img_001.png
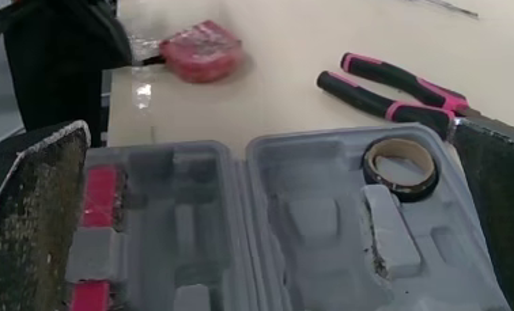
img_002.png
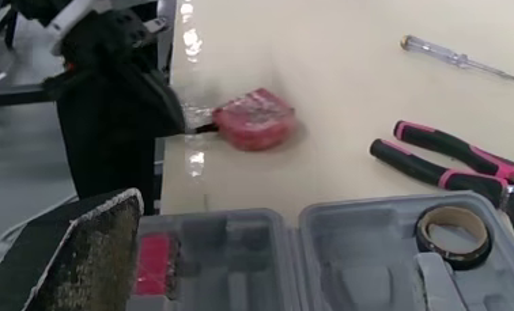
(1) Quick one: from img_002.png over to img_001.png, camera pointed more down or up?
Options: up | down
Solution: down
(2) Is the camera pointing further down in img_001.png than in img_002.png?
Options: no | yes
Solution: yes
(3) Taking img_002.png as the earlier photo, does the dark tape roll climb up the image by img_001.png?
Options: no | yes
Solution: yes
